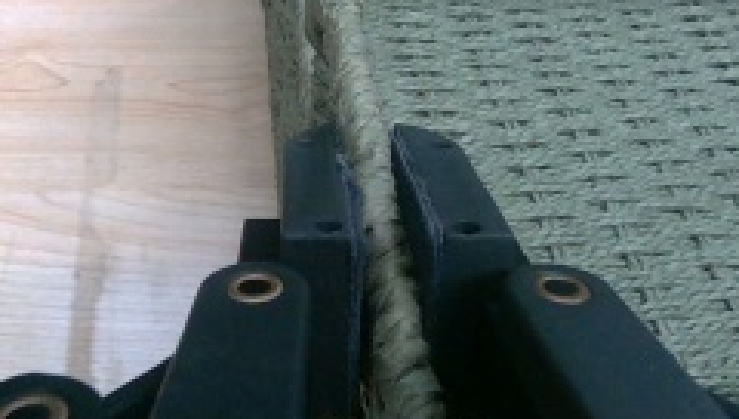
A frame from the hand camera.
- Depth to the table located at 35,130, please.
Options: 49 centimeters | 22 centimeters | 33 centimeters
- 22 centimeters
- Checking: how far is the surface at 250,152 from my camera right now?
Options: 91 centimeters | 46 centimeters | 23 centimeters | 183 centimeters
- 23 centimeters
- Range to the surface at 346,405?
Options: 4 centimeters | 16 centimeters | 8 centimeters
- 8 centimeters
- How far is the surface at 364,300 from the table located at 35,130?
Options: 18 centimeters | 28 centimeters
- 18 centimeters
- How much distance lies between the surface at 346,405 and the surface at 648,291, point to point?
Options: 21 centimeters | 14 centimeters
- 14 centimeters
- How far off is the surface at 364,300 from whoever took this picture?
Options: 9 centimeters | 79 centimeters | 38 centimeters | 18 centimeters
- 9 centimeters
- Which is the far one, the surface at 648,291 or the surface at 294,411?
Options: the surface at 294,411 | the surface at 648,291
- the surface at 648,291
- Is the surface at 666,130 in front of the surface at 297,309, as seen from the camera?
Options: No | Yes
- No
